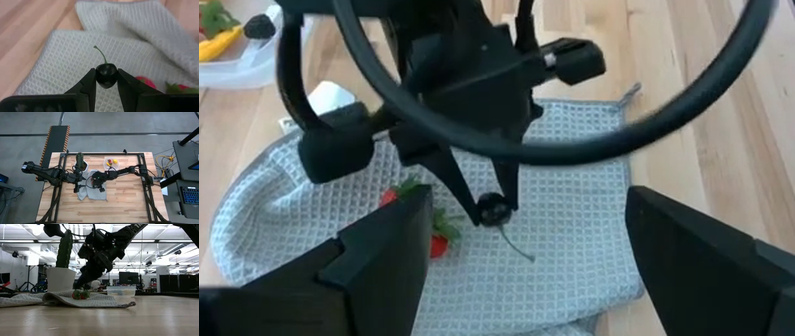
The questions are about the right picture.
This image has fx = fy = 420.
With the gripper as reference, the towel at (579,178) sits to the right.
Moving straight along its axis, the tool tip reaches the level of the towel at (579,178) after 21.7 cm.
